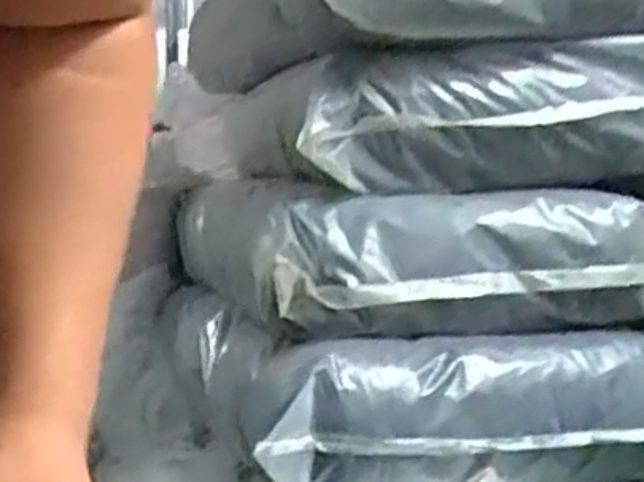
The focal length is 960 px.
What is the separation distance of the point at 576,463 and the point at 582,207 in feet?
1.105

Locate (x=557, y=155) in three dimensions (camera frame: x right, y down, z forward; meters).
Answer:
(0.316, -0.116, 1.296)

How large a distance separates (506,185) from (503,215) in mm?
53

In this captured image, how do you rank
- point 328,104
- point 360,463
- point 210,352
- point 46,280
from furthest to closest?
point 210,352 → point 328,104 → point 360,463 → point 46,280

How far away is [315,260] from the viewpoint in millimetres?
1191

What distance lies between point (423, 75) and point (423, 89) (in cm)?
2.3

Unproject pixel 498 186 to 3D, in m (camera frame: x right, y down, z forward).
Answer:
(0.230, -0.071, 1.254)

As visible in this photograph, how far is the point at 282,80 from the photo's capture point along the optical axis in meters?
1.446

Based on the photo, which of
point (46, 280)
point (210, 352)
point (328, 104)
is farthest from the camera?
point (210, 352)

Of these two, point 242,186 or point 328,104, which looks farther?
point 242,186

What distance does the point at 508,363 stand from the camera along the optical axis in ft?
3.851

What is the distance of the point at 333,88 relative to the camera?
47.57 inches

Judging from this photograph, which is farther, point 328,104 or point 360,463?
point 328,104

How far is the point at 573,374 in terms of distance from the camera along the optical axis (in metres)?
1.240

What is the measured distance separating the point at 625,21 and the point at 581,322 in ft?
1.343

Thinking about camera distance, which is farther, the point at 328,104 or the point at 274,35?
the point at 274,35

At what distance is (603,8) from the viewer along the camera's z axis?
1295 mm

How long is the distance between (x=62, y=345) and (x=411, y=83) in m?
1.012

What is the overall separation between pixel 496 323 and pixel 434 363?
0.122 meters

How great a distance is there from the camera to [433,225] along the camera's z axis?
1.218 m

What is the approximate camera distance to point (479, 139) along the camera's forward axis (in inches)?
49.00

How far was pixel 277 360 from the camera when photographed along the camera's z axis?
4.061 ft

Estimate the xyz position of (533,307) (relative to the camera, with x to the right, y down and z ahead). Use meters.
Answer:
(0.279, 0.088, 1.274)
